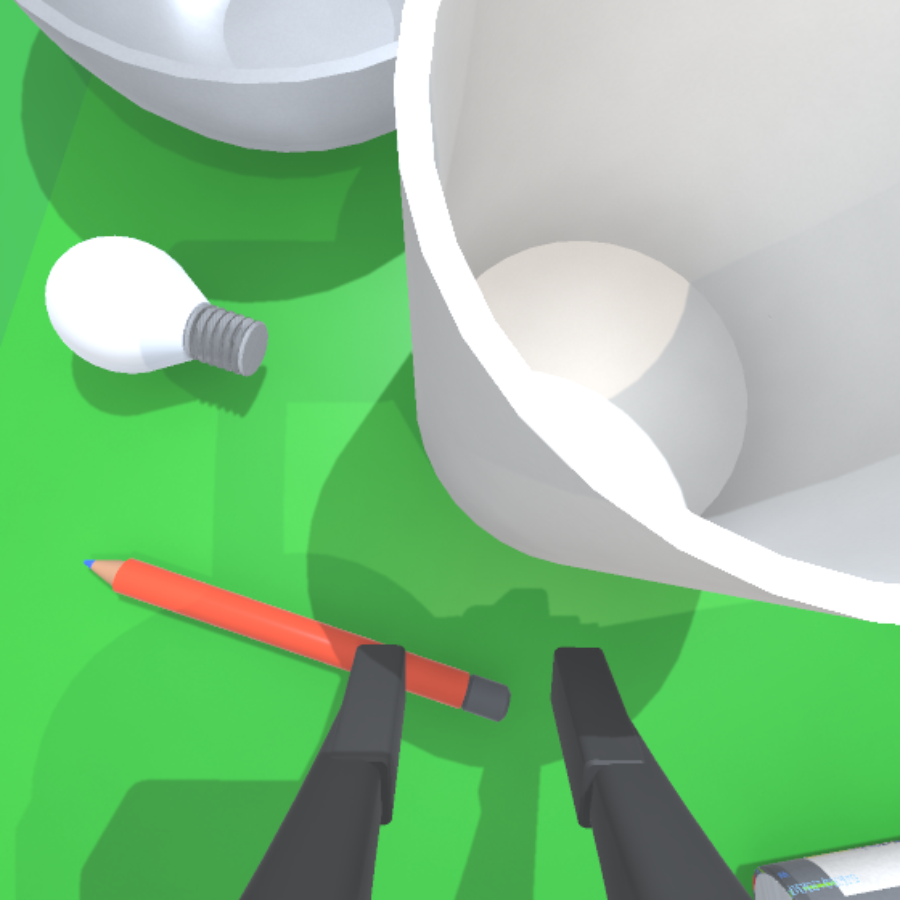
Query: Compute the x-y correction (end-effector frame, no approach) needed to point the gripper at the spot at column 53, row 198.
Result: Adjust 11.5 cm left and 9.8 cm up.
Query: In a straight line, how far is the bulb from the fingertips?
Result: Roughly 10.5 cm.
Query: Quick one: lateral offset from the jaws to the pen?
Result: Close to 4.2 cm left.
Query: Tell me the sideways distance I'd have to cover to line up with the mug.
Result: 5.2 cm right, more or less.
Query: need to line up on the spot at column 587, row 82, how much each way
Result: Just 1.8 cm right and 10.9 cm up.
